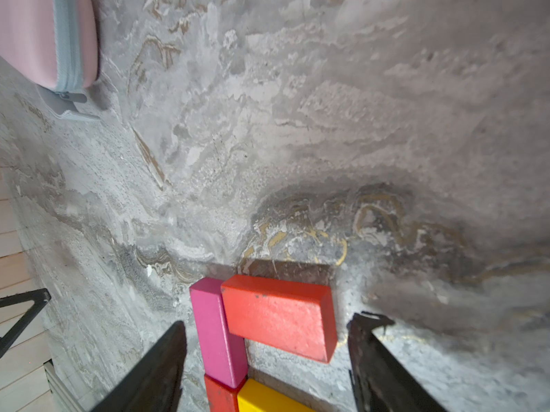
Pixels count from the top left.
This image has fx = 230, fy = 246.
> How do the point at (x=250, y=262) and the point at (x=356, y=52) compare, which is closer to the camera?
point at (x=356, y=52)
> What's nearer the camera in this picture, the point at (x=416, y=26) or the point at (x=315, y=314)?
point at (x=416, y=26)
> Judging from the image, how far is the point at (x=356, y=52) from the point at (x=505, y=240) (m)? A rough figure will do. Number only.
0.08
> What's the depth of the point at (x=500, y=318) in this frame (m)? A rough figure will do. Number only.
0.08
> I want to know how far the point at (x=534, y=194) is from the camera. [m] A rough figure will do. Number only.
0.07
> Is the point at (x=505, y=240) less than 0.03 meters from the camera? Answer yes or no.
no
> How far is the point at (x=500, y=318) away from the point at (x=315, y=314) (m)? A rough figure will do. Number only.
0.07
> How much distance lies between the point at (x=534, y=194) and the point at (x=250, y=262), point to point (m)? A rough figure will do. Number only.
0.12
